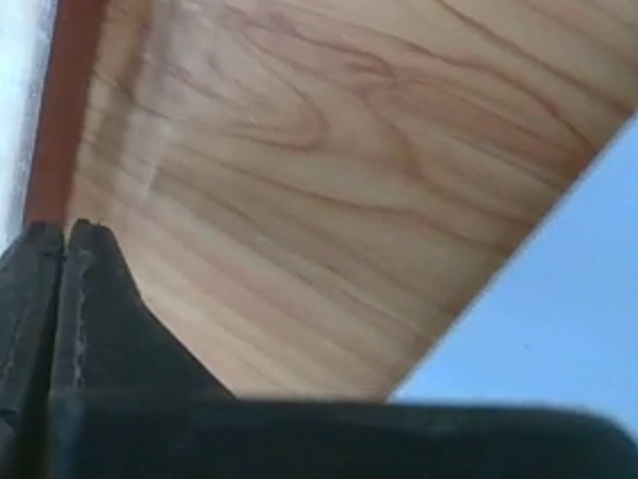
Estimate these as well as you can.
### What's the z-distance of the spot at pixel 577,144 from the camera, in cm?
14

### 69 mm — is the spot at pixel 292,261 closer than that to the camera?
No

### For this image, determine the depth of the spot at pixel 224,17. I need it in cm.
14

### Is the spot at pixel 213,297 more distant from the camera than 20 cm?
No

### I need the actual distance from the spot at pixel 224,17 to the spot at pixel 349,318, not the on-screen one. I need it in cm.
5

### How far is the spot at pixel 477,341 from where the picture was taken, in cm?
15

